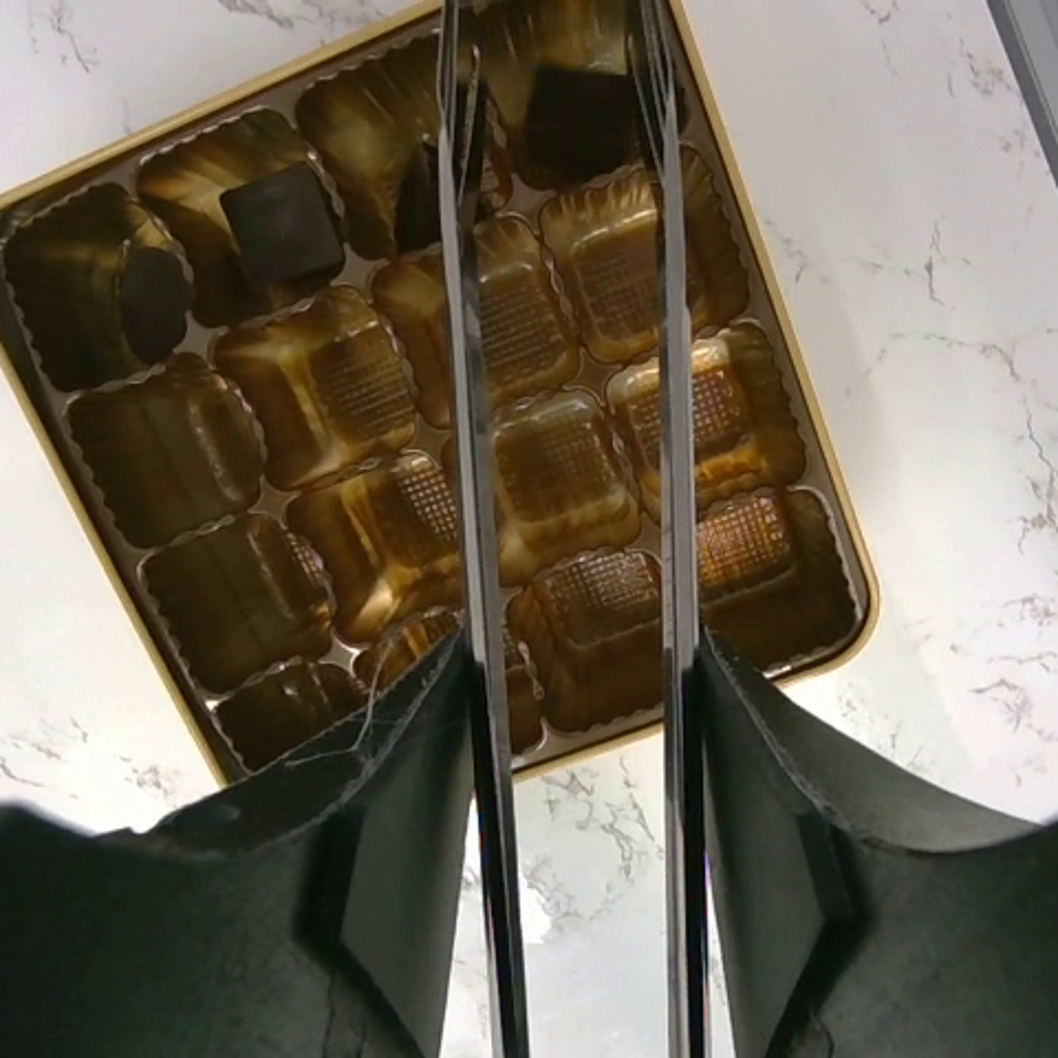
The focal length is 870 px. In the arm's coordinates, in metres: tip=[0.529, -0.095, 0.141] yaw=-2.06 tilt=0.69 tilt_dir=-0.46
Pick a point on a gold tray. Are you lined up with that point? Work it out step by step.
Gold tray: pixel (305, 384)
Where the gripper would land, going straight down: (593, 539)
Error right in the image ~ -0.075 m
Error up in the image ~ 0.046 m
Image right, in the arm's axes = (cos(yaw), sin(yaw)) = (cos(-2.06), sin(-2.06)) = (-0.470, -0.883)
Image up, in the arm's axes = (-sin(yaw), cos(yaw)) = (0.883, -0.470)
Move = error right * image right + error up * image up = -0.075 * (-0.470, -0.883) + 0.046 * (0.883, -0.470) = (0.076, 0.045) m
New position = tip + move = (0.529, -0.095) + (0.076, 0.045) = (0.605, -0.050) m
Length of the move = sqrt(0.076**2 + 0.045**2) = 0.088 m
Lined up (within 0.02 m)? 0.088 >= 0.02, so no
